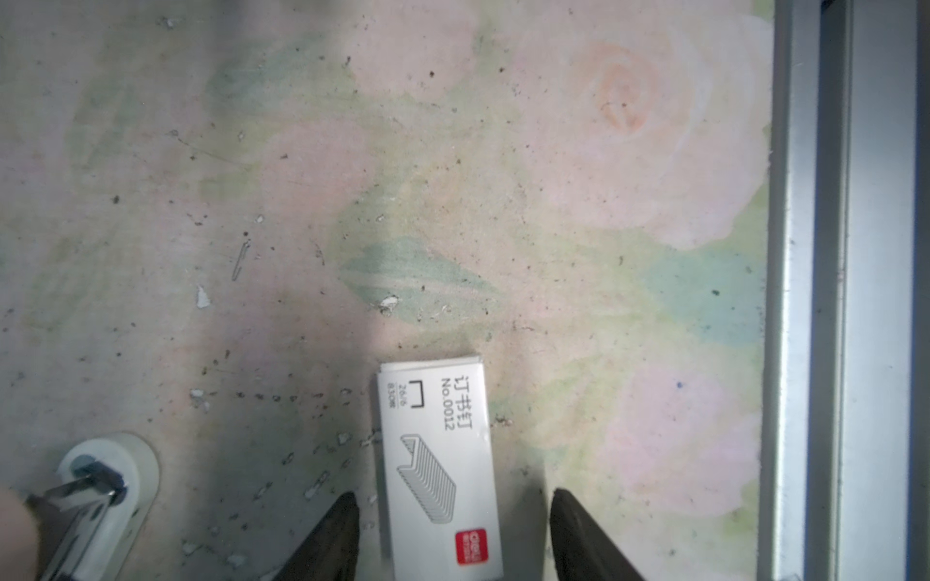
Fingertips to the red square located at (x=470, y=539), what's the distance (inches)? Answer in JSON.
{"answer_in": 0.4}

